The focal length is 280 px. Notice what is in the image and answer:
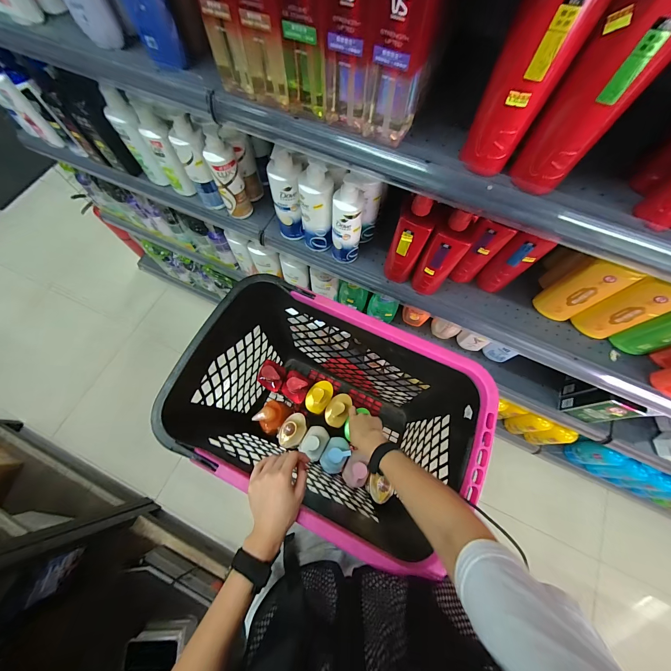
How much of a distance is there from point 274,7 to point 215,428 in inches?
29.33

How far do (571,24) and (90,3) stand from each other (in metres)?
0.67

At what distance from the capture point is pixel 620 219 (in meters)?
0.37

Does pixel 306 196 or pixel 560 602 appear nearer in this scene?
pixel 560 602

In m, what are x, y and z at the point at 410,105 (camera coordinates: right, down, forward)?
(0.102, -0.312, 0.384)

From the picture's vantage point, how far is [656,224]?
358 mm

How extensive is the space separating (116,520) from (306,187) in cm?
129.2

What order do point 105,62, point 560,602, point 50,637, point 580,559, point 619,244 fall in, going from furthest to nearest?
point 580,559 → point 50,637 → point 105,62 → point 619,244 → point 560,602

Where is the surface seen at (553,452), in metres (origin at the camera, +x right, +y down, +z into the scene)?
(0.910, 0.489, 1.187)

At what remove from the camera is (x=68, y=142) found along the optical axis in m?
0.83

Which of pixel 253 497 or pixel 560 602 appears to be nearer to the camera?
pixel 560 602

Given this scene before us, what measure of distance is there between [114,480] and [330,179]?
1.44 m

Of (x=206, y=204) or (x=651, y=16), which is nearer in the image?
(x=651, y=16)

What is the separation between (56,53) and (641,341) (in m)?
1.34

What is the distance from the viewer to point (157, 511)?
1.19 m

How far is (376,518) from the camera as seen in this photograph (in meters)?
0.60

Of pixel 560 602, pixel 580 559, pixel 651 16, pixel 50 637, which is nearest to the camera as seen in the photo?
pixel 651 16

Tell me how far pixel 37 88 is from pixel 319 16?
32.91 inches

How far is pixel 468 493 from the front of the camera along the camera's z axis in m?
0.47

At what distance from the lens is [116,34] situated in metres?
0.48

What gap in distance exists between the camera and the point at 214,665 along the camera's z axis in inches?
12.74

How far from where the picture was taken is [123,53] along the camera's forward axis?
48.9 cm

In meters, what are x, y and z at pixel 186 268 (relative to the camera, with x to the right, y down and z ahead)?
(-0.683, -0.306, 1.298)
